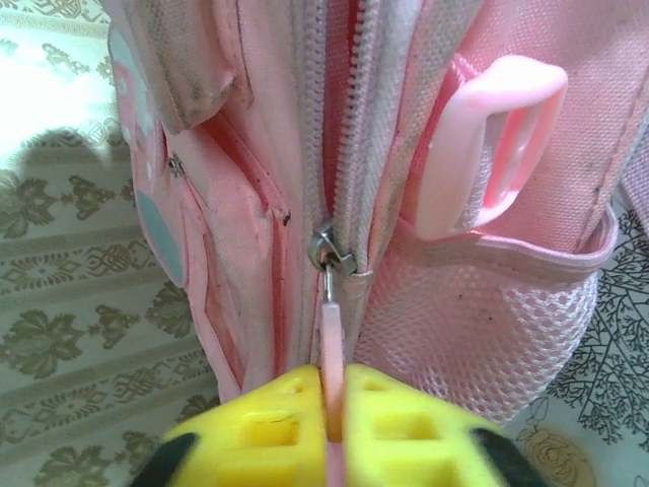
Query: Give a pixel on a metal slider, and its distance along the optical axis in cm.
Result: (330, 249), 9.6 cm
